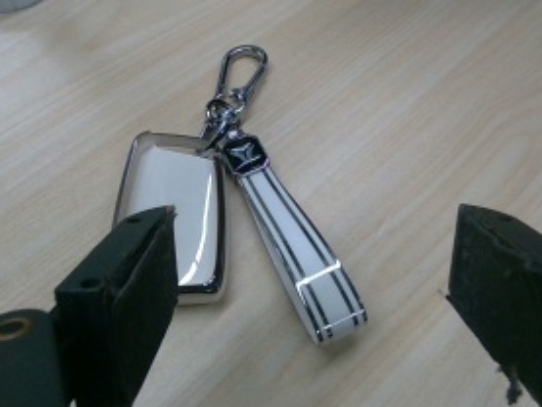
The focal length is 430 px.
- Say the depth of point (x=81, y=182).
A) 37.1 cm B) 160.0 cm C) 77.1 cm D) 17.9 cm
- D
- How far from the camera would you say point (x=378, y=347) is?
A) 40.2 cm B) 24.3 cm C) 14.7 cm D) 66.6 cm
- C
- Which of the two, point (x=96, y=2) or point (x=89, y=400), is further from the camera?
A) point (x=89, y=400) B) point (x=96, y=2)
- B
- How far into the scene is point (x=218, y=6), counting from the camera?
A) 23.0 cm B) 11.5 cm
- A
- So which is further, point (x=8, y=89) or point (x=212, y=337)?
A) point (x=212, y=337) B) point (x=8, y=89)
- B
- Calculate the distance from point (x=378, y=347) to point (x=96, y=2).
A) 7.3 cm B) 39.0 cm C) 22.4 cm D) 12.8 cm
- C
